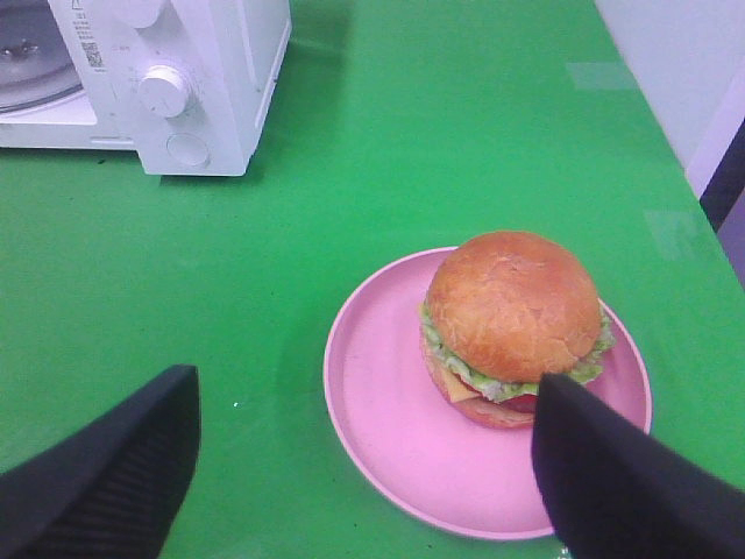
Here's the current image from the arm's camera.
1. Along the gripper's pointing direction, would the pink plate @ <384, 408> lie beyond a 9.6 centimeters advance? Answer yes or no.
yes
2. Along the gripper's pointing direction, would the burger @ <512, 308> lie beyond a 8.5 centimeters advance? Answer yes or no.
yes
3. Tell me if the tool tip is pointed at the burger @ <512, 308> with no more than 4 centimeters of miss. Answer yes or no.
no
